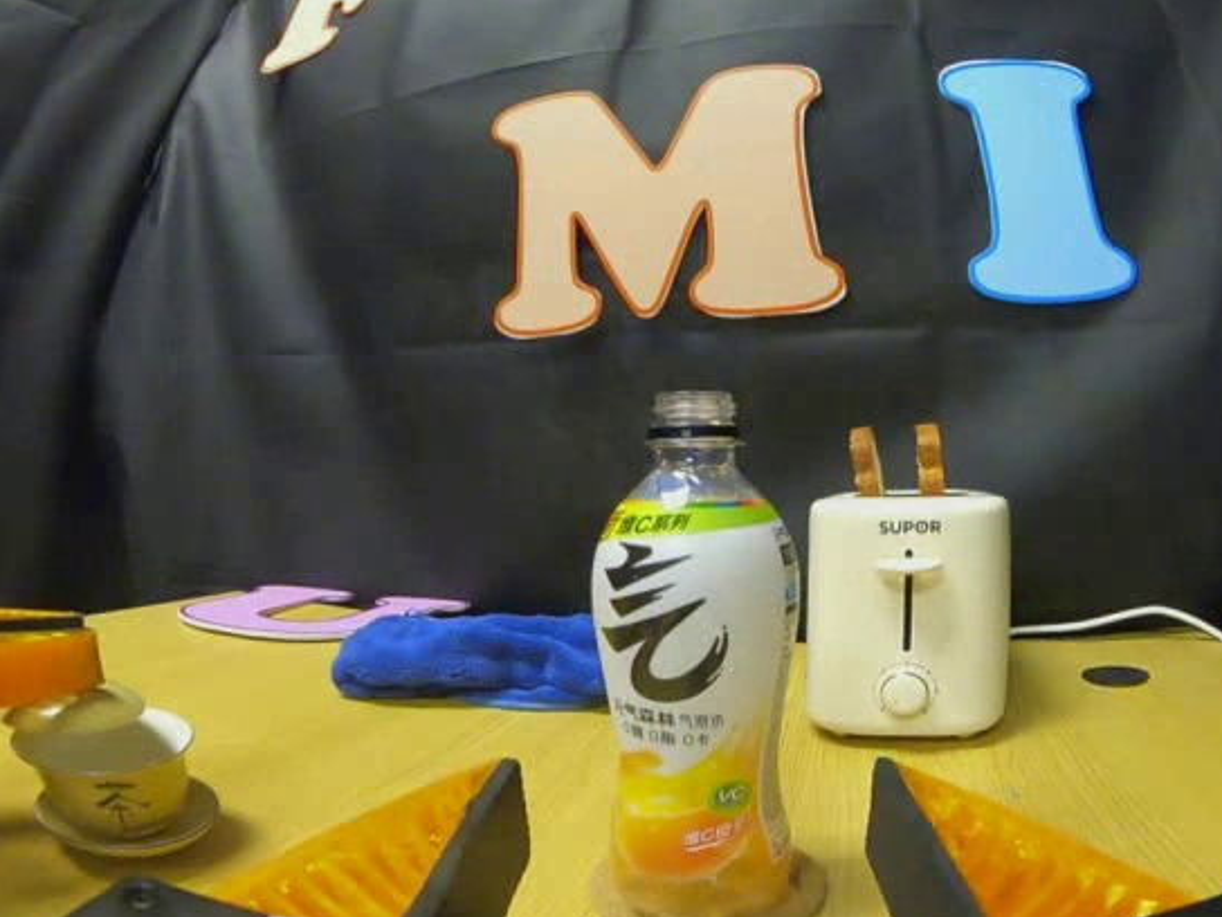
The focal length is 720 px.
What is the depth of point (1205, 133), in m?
0.601
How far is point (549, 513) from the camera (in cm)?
79.0
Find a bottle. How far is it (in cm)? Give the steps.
Location: (692, 682)
Opposite edges: (603, 670), (790, 669)
Size in pixels = √((790 − 603)² + (670 − 669)²) = 187 px
Actual size ≈ 6.0 cm
Depth = focal length × actual size ÷ size in pixels = 720 × 6.0 ÷ 187 = 23.1 cm
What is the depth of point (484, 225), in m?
0.805
